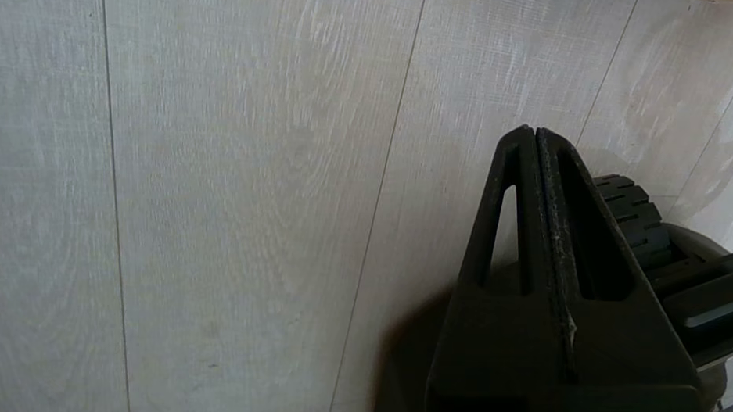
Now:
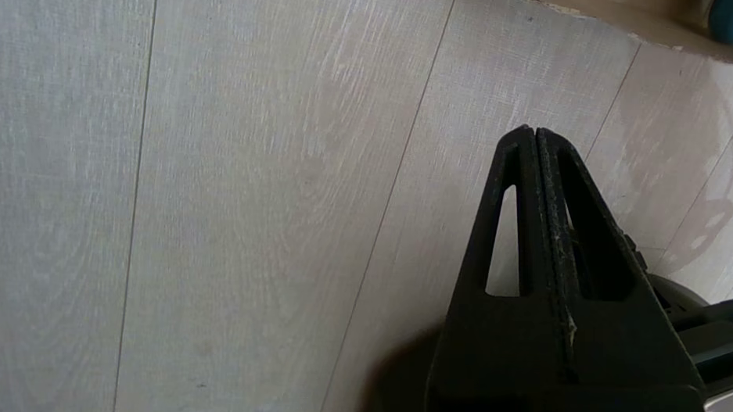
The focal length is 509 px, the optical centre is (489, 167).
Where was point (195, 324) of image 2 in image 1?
[198, 306]
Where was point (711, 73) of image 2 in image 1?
[722, 7]
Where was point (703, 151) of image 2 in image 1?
[715, 91]
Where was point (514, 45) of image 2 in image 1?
out of view
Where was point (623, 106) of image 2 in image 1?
[628, 49]
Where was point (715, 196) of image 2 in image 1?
[728, 138]
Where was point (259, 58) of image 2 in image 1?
[227, 22]
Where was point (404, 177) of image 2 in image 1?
[400, 140]
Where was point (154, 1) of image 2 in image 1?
out of view
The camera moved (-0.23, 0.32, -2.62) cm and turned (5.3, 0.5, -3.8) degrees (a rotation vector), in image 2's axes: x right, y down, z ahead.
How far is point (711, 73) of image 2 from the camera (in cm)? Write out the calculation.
Match in image 1: (722, 7)
Lens distortion: small
Without the rotation = (722, 7) rotated by (-5.3, -0.5, 3.8) degrees = (720, 73)
Disparity in x = 720 − 711 = 9 px, too small to triangulate
Depth ≈ 51.9 cm
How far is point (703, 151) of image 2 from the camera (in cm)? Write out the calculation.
Match in image 1: (715, 91)
Lens distortion: small
Without the rotation = (715, 91) rotated by (-5.3, -0.5, 3.8) degrees = (711, 154)
Disparity in x = 711 − 703 = 8 px, too small to triangulate
Depth ≈ 57.8 cm
